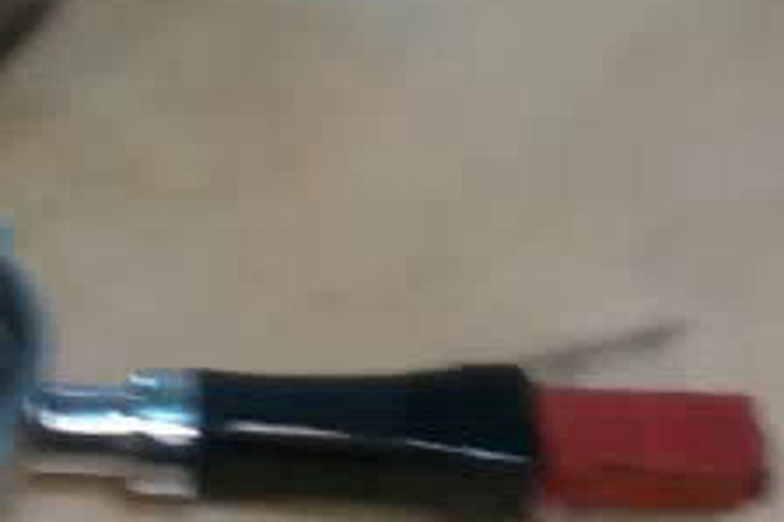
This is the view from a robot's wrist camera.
- In the real world, how long is the dark handle at 439,443? I need it in centimetres. Return JSON.
- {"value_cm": 6.7}
- I need the width of the dark handle at 439,443. I need it in centimetres. Return JSON.
- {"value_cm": 2.5}
